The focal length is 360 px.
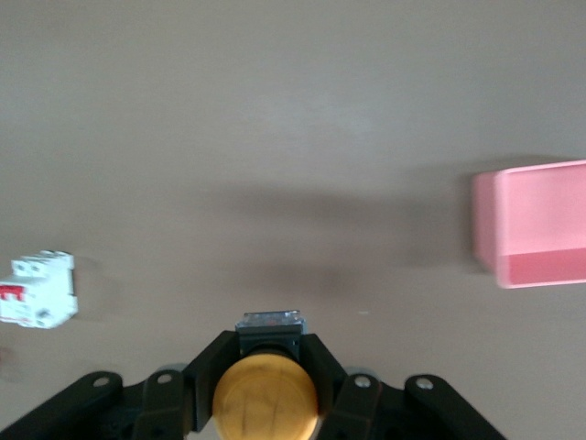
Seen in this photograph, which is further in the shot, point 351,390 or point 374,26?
point 374,26

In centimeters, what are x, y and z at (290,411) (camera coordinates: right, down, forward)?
(-0.2, 7.0, 12.9)

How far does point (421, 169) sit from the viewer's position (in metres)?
0.378

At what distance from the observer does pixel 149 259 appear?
416 mm

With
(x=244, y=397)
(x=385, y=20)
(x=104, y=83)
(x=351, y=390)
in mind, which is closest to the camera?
(x=351, y=390)

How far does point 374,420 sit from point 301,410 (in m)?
0.038

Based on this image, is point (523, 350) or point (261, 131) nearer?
point (261, 131)

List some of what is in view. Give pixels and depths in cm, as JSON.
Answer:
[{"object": "yellow button", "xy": [265, 399], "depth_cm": 13.0}]

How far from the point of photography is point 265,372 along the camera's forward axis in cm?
13.3

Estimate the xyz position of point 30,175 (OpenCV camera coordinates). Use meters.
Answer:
(-0.308, -0.053, 0.408)

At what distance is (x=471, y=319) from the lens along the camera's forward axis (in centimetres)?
40.4

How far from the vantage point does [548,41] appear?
1.141 ft

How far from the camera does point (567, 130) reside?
0.361 meters

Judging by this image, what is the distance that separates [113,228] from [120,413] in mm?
354

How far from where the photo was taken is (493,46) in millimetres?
352

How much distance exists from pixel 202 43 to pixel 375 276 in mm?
314

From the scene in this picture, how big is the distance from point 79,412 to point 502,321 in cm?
43.0

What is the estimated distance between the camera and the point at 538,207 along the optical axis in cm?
37.5
